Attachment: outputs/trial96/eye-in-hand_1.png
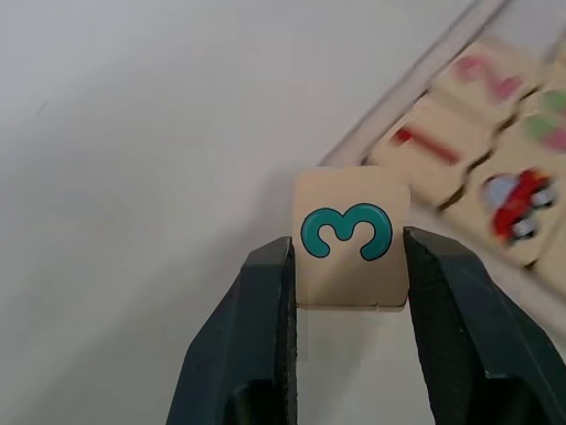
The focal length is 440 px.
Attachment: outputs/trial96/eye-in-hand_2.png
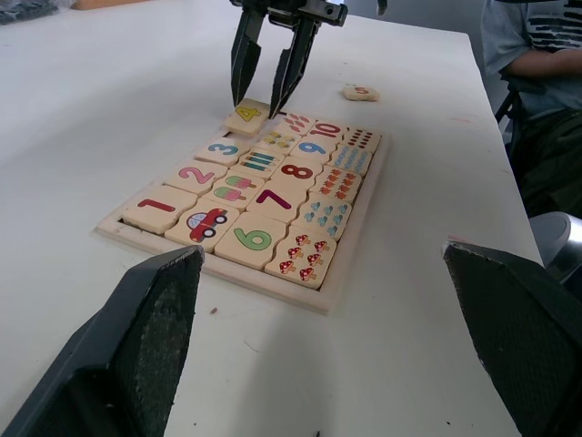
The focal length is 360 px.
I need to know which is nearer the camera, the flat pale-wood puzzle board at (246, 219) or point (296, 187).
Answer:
flat pale-wood puzzle board at (246, 219)
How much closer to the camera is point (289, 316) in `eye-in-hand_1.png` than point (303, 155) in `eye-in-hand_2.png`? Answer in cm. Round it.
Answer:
19
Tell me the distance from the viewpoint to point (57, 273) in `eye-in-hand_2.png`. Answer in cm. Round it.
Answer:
16
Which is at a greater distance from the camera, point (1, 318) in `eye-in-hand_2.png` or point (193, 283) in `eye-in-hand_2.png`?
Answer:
point (1, 318) in `eye-in-hand_2.png`
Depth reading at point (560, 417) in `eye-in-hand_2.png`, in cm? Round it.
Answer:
6
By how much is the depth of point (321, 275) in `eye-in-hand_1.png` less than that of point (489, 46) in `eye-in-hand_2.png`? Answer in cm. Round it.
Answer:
91
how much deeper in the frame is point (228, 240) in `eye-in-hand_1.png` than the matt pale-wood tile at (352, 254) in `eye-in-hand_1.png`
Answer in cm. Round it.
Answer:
3
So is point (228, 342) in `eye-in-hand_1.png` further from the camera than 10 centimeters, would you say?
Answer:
No
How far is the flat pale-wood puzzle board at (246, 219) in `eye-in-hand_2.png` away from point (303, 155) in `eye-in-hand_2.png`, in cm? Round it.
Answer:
9
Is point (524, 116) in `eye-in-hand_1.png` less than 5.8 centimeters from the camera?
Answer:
No
